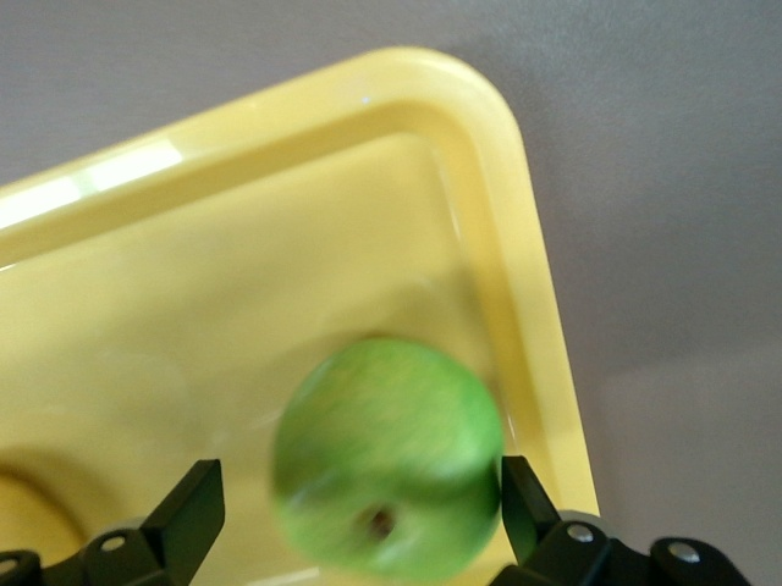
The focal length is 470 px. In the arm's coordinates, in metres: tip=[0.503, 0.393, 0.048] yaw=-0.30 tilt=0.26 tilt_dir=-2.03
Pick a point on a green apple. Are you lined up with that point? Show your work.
Green apple: at (389, 438)
Spot straight below the gripper: (362, 466)
Gap right in the image ≈ 0.010 m
Gap up in the image ≈ 0.022 m
Image right, in the arm's axes = (cos(yaw), sin(yaw)) = (cos(-0.30), sin(-0.30)) = (0.955, -0.296)
Image up, in the arm's axes = (-sin(yaw), cos(yaw)) = (0.296, 0.955)
Move = gap right · image right + gap up · image up = 0.010 · (0.955, -0.296) + 0.022 · (0.296, 0.955) = (0.016, 0.018) m
Target = tip + move = (0.503, 0.393) + (0.016, 0.018) = (0.519, 0.411) m
Length of the move = √(0.016² + 0.018²) = 0.024 m
Lined up (within 0.02 m)? 0.024 ≥ 0.02, so no
